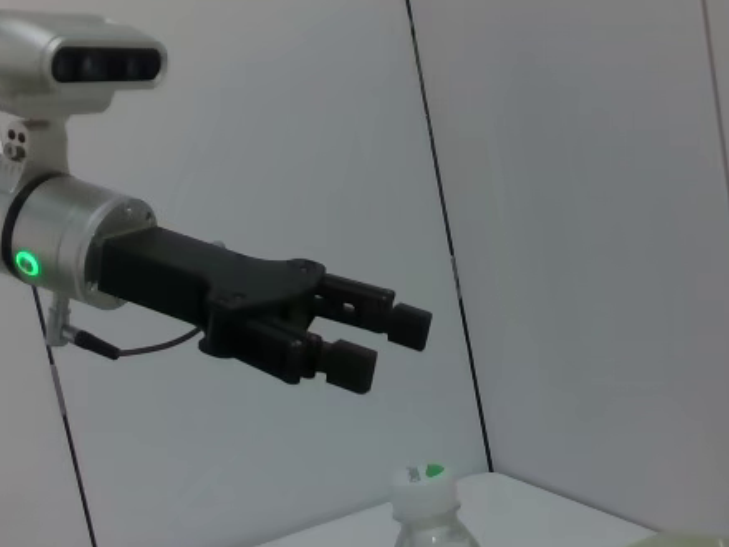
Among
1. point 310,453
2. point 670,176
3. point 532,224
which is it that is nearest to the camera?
point 670,176

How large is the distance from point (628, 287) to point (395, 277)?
0.948 feet

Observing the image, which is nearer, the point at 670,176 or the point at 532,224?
the point at 670,176

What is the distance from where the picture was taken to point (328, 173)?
96.7cm

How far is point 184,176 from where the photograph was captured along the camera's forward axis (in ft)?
3.008

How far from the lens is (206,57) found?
36.19 inches

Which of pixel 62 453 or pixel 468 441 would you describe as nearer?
pixel 62 453

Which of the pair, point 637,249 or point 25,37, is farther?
point 637,249

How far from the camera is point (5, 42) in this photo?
44.5 cm

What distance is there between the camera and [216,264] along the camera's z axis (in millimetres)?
469

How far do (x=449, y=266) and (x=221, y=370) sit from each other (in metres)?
0.254

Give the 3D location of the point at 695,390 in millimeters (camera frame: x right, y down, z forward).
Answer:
(238, 84, 718)

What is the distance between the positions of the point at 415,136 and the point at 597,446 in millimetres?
352

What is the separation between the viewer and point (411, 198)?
3.276 ft

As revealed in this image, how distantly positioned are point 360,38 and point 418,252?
0.214 m

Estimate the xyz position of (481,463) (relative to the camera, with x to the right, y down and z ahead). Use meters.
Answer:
(0.122, 0.198, 1.040)

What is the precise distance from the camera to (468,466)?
103.4 cm

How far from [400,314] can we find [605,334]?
360 mm

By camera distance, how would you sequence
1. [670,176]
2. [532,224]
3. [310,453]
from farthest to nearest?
1. [310,453]
2. [532,224]
3. [670,176]

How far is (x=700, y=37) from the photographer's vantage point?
64.0cm

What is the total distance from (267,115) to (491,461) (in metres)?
0.421

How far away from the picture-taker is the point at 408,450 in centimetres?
101.0

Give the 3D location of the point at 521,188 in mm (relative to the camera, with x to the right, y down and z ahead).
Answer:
(137, -74, 874)
